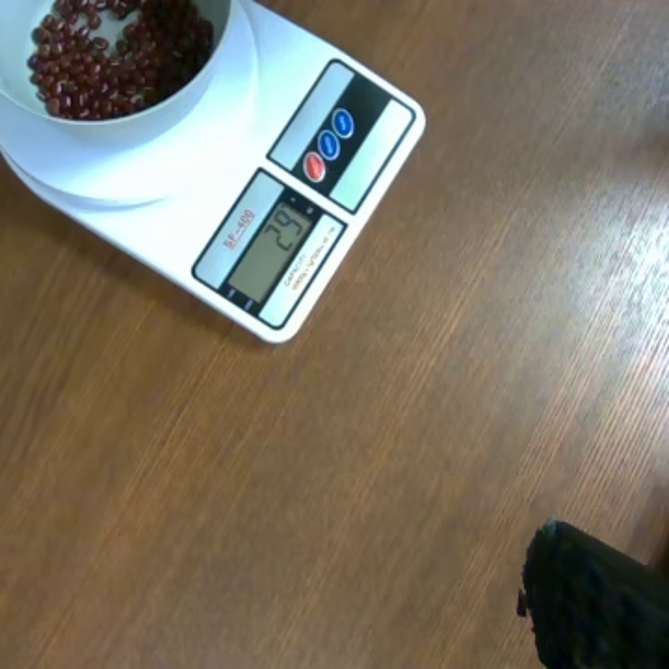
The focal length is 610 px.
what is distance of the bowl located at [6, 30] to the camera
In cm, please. 28.5
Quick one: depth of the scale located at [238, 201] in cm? 31.3
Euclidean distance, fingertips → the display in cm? 23.8
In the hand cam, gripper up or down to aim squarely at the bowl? up
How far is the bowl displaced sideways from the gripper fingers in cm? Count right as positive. -11.7
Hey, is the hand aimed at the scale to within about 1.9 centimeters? Yep.
